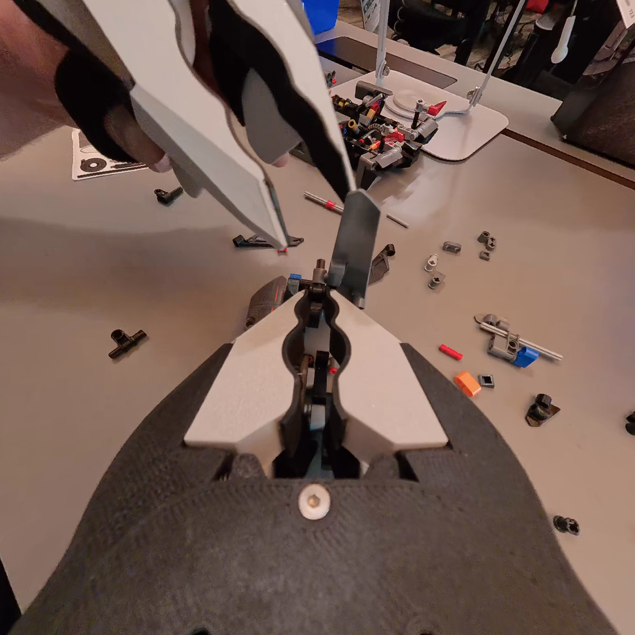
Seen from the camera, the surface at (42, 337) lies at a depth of 18 cm.
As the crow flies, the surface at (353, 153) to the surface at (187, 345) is 25 cm.
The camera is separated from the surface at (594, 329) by 21 cm.
